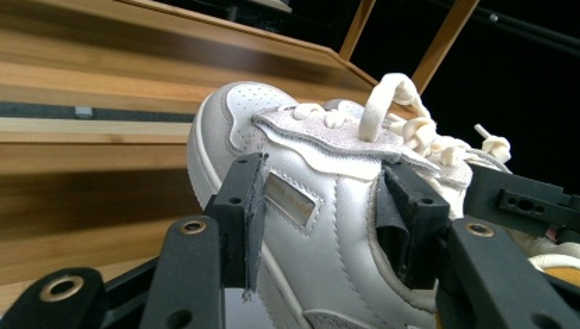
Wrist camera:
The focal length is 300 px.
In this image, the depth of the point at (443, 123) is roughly one hundred fourteen centimetres.
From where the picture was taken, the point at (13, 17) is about twenty centimetres away.
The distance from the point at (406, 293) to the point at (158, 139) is forty-three centimetres.
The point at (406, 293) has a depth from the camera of eight centimetres.
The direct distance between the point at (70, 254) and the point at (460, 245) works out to thirty-two centimetres.
